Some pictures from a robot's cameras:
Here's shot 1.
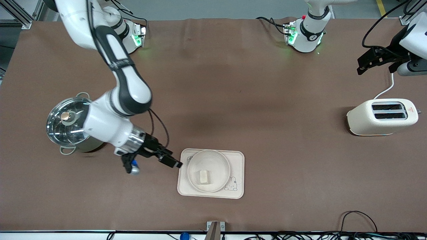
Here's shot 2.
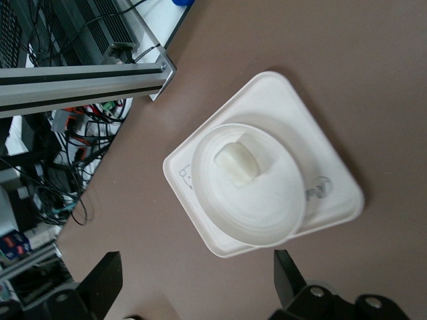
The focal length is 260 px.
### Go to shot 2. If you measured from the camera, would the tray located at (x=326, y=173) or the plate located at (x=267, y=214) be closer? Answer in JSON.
{"answer": "tray"}

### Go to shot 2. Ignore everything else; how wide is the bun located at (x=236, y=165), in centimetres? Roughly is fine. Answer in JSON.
{"answer_cm": 7}

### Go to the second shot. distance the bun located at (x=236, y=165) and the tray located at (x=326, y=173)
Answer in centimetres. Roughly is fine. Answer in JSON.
{"answer_cm": 13}

